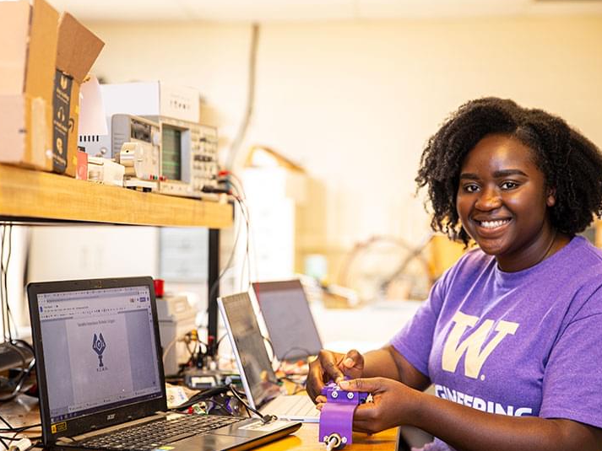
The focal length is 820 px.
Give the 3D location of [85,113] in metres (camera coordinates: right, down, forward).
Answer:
(-0.41, -0.21, 1.55)

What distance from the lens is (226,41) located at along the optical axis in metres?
5.44

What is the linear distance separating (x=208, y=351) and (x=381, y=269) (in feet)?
10.4

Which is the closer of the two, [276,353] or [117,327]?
[117,327]

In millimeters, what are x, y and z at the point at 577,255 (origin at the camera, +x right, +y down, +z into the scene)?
(557, 61, 1665)

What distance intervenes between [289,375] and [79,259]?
342 cm

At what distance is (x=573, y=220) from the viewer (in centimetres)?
176

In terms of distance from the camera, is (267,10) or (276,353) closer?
(276,353)

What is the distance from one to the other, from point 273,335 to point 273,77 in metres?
3.28

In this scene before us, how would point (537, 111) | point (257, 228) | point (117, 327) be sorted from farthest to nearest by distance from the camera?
1. point (257, 228)
2. point (537, 111)
3. point (117, 327)

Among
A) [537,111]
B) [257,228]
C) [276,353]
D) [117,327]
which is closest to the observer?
[117,327]

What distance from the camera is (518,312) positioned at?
166 centimetres

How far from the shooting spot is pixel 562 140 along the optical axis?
175 cm

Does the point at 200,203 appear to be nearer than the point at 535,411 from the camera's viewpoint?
No

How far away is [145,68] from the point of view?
5.45 metres

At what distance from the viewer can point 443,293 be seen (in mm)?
1981

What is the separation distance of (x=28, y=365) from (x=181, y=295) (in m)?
0.45

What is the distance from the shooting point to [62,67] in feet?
4.08

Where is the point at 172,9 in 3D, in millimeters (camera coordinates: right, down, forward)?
(-804, -1354, 5125)

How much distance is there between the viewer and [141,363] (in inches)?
61.5

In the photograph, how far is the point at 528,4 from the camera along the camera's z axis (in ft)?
16.3

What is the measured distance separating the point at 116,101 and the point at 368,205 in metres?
3.42

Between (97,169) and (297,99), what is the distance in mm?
3988
